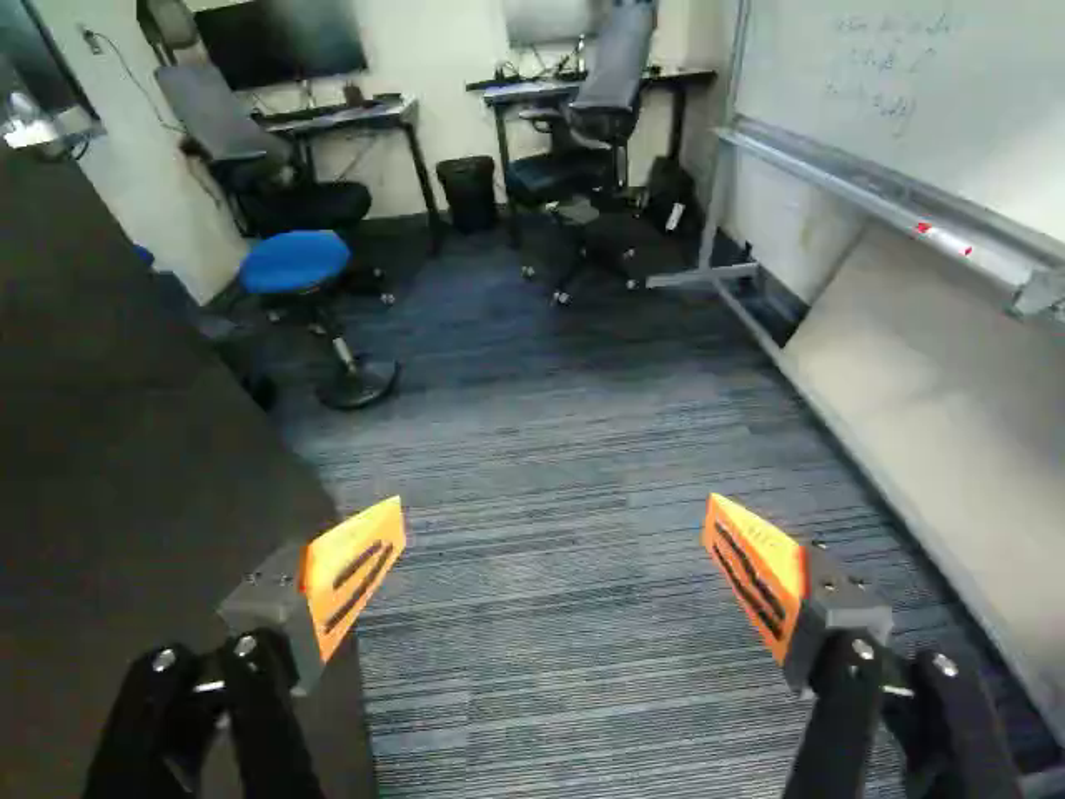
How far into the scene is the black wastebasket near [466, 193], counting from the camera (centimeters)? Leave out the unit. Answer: 258
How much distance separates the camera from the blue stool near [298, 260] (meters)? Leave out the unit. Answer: 1.18
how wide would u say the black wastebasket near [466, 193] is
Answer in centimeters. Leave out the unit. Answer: 32
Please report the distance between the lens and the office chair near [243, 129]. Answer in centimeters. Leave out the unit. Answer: 170
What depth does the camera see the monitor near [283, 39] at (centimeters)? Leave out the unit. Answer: 205
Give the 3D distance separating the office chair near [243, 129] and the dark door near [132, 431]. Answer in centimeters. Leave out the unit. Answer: 196
